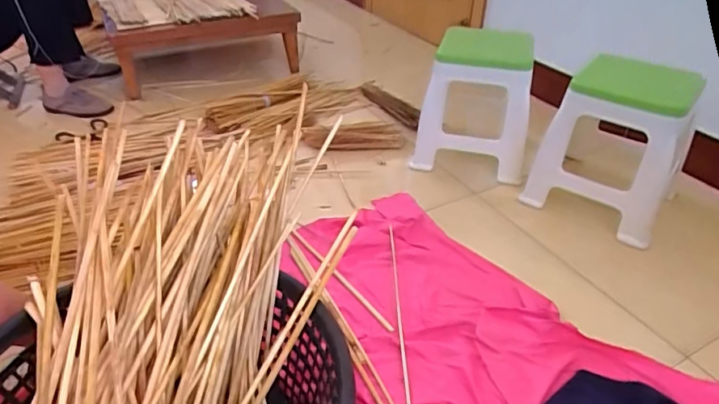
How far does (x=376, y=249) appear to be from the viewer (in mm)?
1101

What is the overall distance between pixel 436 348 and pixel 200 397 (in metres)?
0.447

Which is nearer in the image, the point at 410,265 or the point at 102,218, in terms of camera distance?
the point at 102,218

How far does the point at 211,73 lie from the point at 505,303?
73.22 inches

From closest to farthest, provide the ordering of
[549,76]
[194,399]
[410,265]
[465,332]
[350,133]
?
[194,399] → [465,332] → [410,265] → [549,76] → [350,133]

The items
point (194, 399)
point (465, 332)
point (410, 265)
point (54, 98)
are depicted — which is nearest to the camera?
point (194, 399)

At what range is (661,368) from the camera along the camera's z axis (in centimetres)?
87.4

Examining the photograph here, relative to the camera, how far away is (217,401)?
642 mm

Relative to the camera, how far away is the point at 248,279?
2.307ft

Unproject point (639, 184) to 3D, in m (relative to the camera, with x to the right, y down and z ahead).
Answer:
(0.620, -0.038, 1.102)

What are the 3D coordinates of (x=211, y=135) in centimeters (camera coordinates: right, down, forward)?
(-48.2, -21.7, 160.7)

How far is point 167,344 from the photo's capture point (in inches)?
24.99

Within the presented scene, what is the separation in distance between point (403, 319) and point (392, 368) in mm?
102

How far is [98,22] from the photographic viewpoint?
208.7 centimetres

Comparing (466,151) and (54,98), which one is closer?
(466,151)

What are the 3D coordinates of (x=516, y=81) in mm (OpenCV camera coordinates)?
(385, -296, 1221)

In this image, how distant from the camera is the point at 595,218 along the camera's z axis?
118.5cm

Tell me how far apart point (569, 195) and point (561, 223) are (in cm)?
7.5

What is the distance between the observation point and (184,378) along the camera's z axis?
0.616 meters

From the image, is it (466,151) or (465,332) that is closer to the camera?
(465,332)

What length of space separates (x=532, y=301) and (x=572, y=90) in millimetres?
482

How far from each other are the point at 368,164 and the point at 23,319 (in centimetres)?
92.5

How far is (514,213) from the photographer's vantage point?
1288 mm
